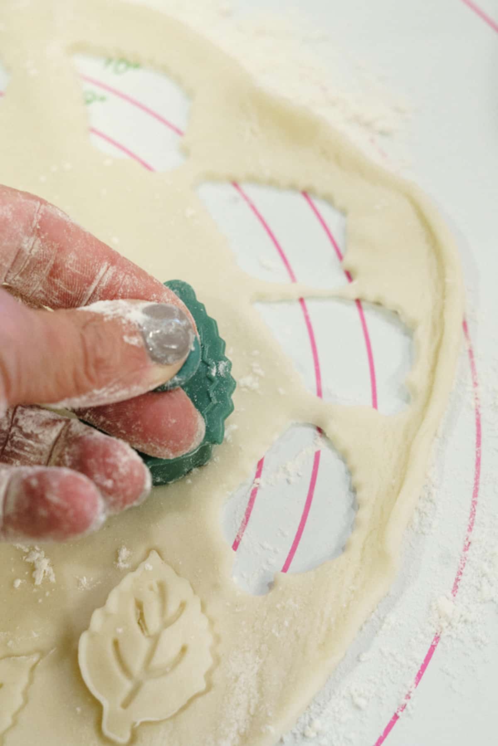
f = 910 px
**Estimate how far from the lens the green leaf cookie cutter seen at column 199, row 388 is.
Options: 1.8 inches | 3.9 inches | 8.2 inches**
8.2 inches

